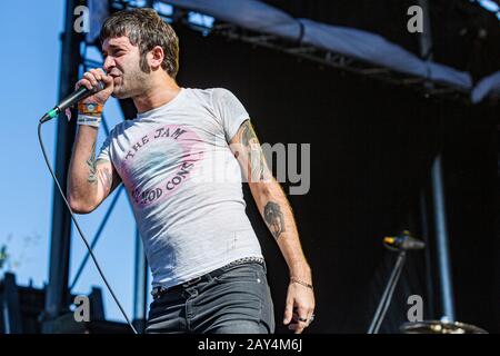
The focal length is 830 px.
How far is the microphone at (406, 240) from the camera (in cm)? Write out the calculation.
Edges: (384, 245), (423, 241)
Physical size across the view ≈ 27.1 cm
Size in the image = √((423 - 384)² + (245 - 241)²) = 39 px
Distance = focal length × physical size / size in the image = 830 × 27.1 / 39 = 576.7 cm
